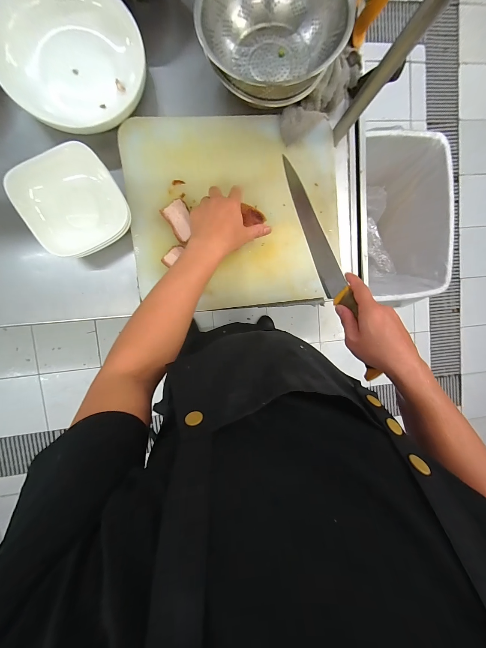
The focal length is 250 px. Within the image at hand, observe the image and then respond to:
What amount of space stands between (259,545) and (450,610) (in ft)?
0.324

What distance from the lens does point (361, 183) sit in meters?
0.519

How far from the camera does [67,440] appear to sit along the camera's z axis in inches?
9.35

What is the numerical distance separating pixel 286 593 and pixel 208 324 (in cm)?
120.3

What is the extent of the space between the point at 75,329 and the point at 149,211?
43.32 inches

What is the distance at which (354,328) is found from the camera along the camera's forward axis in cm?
33.7

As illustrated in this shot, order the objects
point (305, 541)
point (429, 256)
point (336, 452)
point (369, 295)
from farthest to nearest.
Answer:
point (429, 256)
point (369, 295)
point (336, 452)
point (305, 541)

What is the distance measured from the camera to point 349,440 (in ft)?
0.661

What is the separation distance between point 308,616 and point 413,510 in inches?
3.48

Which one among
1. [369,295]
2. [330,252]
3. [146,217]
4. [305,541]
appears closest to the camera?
[305,541]

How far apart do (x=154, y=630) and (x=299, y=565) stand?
0.082 metres

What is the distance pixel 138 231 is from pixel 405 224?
2.796 feet

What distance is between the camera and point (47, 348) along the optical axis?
4.073 ft

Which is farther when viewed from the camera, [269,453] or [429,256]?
[429,256]

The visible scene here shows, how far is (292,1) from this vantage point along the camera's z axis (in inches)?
15.62

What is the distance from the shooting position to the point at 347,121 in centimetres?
43.6

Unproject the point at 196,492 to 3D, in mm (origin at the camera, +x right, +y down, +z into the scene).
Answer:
(-31, 111, 163)

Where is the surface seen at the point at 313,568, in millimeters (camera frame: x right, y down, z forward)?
(42, 146, 148)

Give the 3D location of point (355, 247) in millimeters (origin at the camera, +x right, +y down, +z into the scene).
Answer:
(241, -164, 533)

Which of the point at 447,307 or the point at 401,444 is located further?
the point at 447,307

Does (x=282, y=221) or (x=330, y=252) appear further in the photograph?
(x=282, y=221)

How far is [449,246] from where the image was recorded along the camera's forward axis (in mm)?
733

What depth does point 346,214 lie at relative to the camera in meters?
0.524
